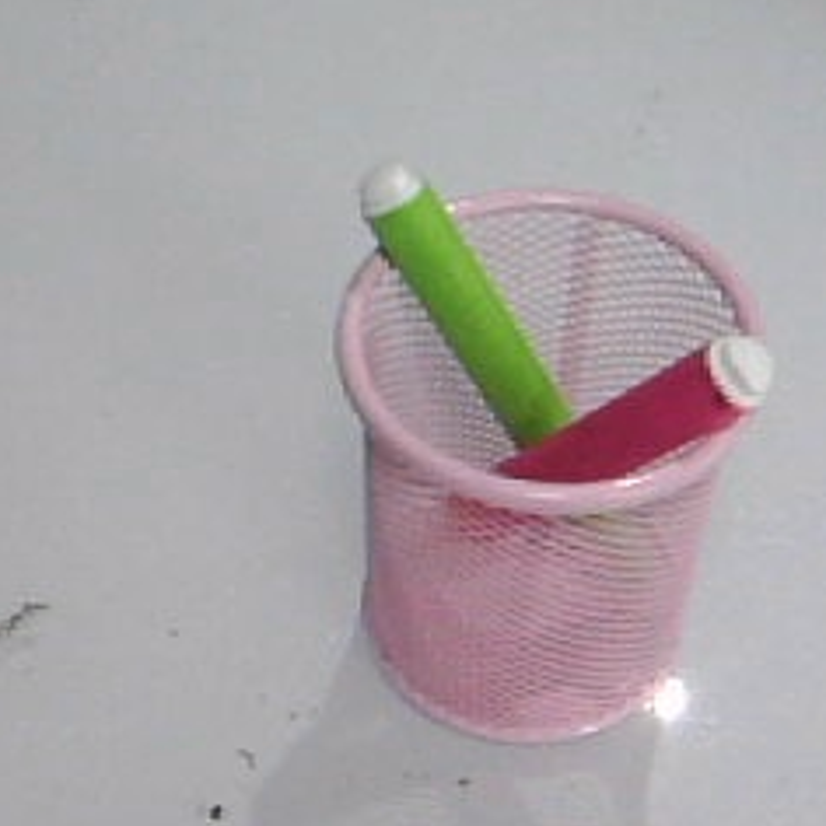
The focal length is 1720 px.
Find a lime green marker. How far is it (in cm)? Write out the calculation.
Position in the image: (407, 215)
Endpoints: (377, 169), (545, 435)
Size in the image = √((545 − 377)² + (435 − 169)²) = 315 px
Physical size ≈ 7.0 cm
Distance from the camera = focal length × physical size / size in the image = 1720 × 7.0 / 315 = 38.2 cm
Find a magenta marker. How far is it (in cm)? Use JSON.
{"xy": [708, 390], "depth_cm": 33.5}
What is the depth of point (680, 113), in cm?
55.8
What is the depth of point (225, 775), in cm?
40.6
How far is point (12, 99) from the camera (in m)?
0.539
